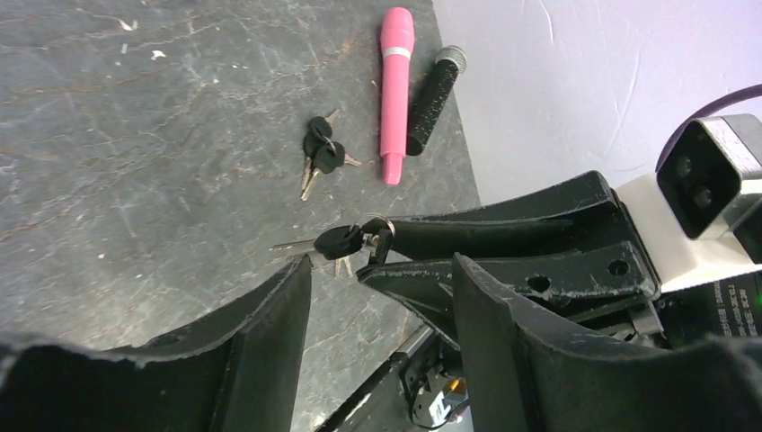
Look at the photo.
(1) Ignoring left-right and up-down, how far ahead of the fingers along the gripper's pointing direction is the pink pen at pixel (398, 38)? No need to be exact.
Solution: 41 centimeters.
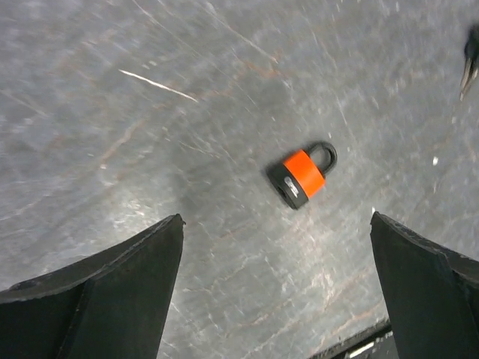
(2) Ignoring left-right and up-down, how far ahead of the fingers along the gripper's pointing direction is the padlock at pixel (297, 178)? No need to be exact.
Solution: 12 centimeters.
